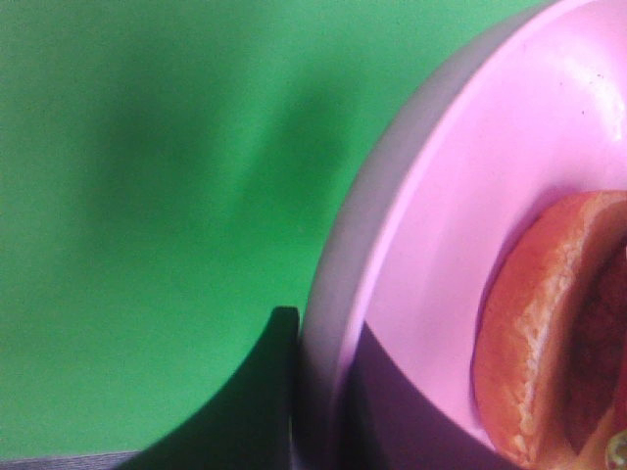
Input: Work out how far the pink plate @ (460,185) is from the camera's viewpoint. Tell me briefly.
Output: It's roughly 5.7 inches from the lens.
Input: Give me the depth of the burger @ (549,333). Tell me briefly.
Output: 5.9 inches or so.
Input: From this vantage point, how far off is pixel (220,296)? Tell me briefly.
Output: Its depth is about 8.7 inches.
